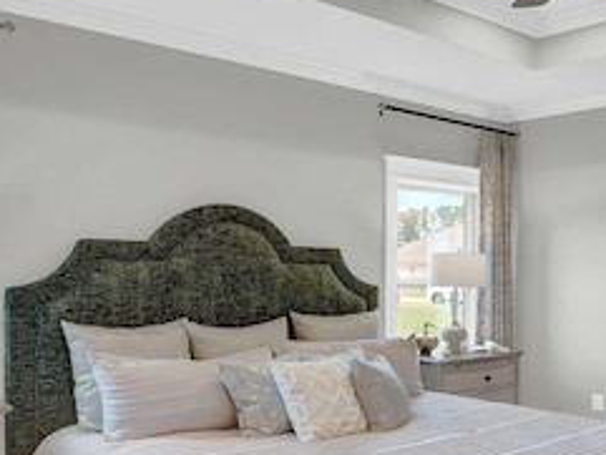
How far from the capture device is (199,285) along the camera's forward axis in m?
4.07

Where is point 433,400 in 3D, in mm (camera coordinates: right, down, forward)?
(661, 872, 3883)

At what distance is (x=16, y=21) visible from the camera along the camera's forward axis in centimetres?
369

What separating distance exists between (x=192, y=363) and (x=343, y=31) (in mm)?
1820

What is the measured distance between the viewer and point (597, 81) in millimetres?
4899

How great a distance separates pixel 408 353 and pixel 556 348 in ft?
6.40

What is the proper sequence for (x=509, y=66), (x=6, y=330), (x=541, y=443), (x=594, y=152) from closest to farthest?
1. (x=541, y=443)
2. (x=6, y=330)
3. (x=509, y=66)
4. (x=594, y=152)

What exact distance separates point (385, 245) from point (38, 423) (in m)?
2.44

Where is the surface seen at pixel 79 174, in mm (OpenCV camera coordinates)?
(-1056, -247, 3853)

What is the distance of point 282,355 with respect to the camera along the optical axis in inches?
149

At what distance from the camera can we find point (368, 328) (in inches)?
176

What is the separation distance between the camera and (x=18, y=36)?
12.1ft

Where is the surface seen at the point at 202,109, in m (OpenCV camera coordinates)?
(-0.53, -0.63, 4.28)

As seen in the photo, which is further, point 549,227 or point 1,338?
point 549,227

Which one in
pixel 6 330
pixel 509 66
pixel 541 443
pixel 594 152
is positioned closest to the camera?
pixel 541 443

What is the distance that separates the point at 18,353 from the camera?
356cm

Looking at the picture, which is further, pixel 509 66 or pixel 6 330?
pixel 509 66

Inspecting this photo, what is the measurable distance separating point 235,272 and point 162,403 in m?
1.14

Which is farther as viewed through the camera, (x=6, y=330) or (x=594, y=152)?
(x=594, y=152)

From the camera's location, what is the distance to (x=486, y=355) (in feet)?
15.9

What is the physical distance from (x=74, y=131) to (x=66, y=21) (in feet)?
1.68

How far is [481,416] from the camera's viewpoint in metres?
3.49

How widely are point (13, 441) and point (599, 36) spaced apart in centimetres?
365
